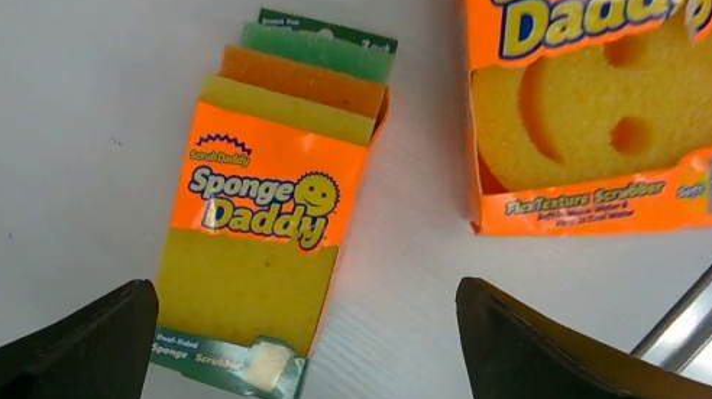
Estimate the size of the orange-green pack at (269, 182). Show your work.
True span ≈ 17.2 cm
Edge pixels: (208, 383), (318, 22)
Span in the image = √((318 − 208)² + (383 − 22)²) = 377 px
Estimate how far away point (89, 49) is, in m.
0.288
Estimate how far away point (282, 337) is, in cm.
23.0
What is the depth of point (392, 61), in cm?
25.6
